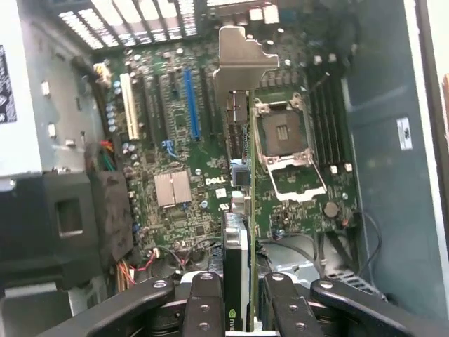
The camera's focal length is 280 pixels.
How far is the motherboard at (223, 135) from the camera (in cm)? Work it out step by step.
Actual size ≈ 30.9 cm
Endpoints: (118, 148), (345, 122)
Apparent size = sqrt((345 - 118)^2 + (148 - 122)^2) = 228 px
Distance from the camera = focal length * actual size / apparent size = 280 * 30.9 / 228 = 37.9 cm
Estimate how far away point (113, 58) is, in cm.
37.0
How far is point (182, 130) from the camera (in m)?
0.37
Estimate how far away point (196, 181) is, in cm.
37.4
